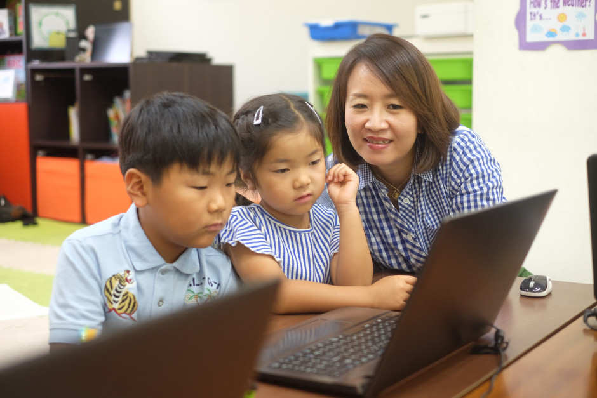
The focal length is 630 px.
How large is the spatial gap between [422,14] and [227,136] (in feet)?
7.80

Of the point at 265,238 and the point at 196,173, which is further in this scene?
the point at 265,238

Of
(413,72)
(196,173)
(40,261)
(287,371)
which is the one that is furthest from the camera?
(40,261)

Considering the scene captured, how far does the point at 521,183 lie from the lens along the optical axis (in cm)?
252

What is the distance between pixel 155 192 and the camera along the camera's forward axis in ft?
3.02

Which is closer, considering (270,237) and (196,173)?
(196,173)

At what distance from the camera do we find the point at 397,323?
24.7 inches

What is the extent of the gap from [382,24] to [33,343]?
97.4 inches

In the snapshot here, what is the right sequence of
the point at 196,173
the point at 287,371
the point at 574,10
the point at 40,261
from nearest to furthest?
the point at 287,371, the point at 196,173, the point at 574,10, the point at 40,261

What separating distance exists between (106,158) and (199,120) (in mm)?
3603

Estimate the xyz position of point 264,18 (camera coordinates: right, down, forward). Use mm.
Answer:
(-241, -1286, 4504)

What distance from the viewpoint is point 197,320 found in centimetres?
40

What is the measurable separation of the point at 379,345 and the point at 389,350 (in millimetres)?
148

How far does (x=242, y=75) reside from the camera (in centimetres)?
466

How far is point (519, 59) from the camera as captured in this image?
2.46 metres

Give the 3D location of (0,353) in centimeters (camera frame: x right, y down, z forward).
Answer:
(-96, 50, 205)

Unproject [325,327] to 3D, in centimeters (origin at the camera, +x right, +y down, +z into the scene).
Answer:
(4, 18, 87)

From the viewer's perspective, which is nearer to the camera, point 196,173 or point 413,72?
point 196,173

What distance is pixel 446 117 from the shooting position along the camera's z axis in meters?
1.42

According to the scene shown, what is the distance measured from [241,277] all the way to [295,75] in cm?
348

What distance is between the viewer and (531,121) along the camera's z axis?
8.13ft

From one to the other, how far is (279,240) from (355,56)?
47cm

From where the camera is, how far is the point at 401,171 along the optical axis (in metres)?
1.45
